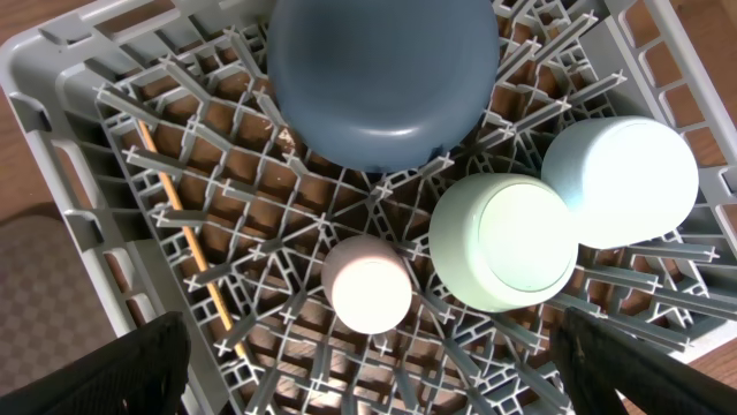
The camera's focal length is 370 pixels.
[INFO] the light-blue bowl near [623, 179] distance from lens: 29.3 cm
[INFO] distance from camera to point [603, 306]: 37.7 cm
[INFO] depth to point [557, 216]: 28.6 cm
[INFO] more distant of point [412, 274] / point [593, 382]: Point [412, 274]
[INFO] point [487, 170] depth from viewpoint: 36.7 cm
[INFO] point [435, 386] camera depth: 35.8 cm
